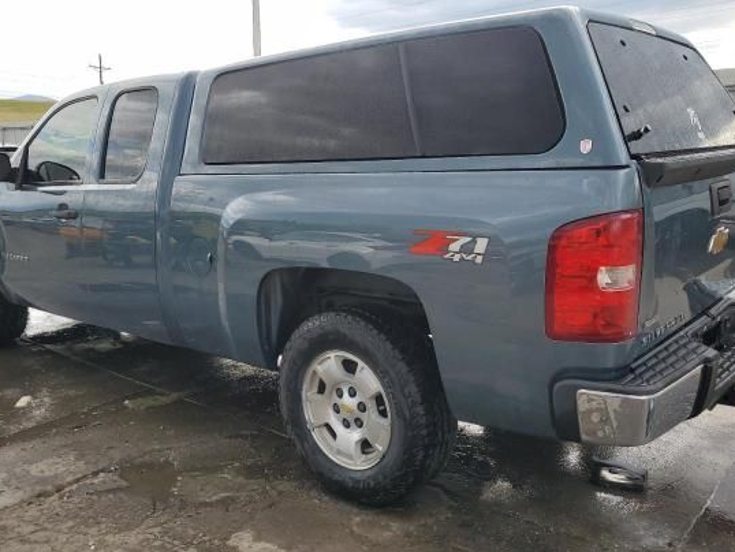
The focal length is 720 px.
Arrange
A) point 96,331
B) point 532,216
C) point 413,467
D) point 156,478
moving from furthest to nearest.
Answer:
point 96,331 → point 156,478 → point 413,467 → point 532,216

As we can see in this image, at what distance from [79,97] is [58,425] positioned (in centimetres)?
205

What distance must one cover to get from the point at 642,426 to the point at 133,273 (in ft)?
9.10

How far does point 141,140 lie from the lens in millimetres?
3998

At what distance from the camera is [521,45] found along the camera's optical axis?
2.60 meters

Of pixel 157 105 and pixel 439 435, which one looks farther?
pixel 157 105

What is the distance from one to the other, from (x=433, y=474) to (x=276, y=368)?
36.4 inches

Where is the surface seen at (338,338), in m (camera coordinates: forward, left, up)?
(3.00, 0.12, -0.26)

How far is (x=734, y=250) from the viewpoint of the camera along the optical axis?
10.9 feet

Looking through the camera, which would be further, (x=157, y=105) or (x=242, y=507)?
(x=157, y=105)

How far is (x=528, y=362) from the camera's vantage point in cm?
251

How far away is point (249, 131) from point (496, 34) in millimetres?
1335

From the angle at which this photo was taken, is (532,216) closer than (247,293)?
Yes

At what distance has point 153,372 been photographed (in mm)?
5038

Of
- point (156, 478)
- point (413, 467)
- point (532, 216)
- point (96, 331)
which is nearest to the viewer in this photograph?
point (532, 216)

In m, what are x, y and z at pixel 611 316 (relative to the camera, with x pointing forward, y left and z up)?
(2.37, -0.80, -0.13)

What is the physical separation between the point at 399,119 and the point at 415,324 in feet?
2.78

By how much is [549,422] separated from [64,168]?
3478 mm

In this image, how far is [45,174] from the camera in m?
4.74

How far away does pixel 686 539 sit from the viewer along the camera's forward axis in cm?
283

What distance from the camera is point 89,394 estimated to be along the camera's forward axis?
4.62 meters

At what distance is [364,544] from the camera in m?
2.82

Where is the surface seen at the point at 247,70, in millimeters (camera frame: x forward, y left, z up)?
(3543, 592, 1018)
